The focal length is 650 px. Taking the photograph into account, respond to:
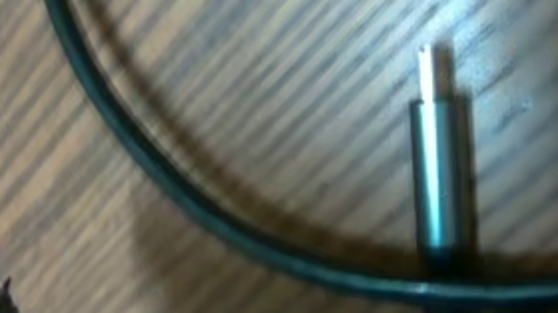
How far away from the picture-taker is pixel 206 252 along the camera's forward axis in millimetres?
123

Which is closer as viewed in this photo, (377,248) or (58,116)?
(377,248)

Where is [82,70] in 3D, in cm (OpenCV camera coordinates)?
(-3.9, -1.7, 12.5)

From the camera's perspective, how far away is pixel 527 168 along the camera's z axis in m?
0.097

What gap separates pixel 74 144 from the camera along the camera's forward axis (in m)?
0.133

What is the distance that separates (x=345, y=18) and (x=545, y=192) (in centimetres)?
4.0

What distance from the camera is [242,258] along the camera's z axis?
120 millimetres

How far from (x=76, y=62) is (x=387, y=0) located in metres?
0.063

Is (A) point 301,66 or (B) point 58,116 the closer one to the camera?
(A) point 301,66

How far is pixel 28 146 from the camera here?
0.138 m

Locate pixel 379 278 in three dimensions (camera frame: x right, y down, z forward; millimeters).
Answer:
(16, 19, 106)

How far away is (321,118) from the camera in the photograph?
0.109 meters

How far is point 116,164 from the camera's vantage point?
0.129m

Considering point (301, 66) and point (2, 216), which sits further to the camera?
point (2, 216)

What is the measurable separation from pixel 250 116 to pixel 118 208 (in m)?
0.036

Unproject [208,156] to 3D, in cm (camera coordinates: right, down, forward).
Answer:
(-1.3, 0.0, 12.0)

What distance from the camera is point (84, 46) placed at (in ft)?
0.415

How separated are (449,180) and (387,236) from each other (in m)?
0.015

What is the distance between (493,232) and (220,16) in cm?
5.8

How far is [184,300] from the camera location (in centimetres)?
12.7

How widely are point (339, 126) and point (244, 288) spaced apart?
36 millimetres
